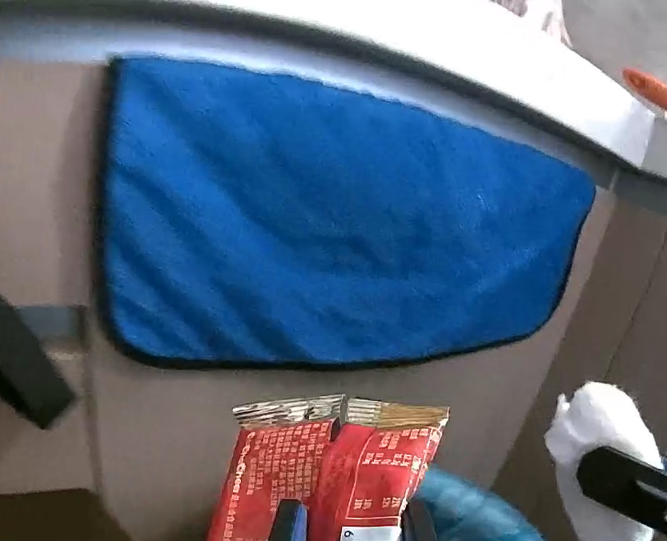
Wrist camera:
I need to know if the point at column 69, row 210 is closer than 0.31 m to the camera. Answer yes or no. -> Yes.
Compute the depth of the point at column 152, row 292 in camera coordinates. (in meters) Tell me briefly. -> Roughly 0.242 m.
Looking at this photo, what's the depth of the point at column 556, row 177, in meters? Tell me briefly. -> 0.342 m or so.
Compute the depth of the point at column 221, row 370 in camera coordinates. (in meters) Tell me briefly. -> Approximately 0.290 m.
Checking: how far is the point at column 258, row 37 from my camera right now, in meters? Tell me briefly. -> It's 0.231 m away.
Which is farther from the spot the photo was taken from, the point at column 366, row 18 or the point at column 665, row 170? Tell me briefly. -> The point at column 665, row 170 is further away.
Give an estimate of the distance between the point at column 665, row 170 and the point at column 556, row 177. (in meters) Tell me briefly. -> Just about 0.109 m.
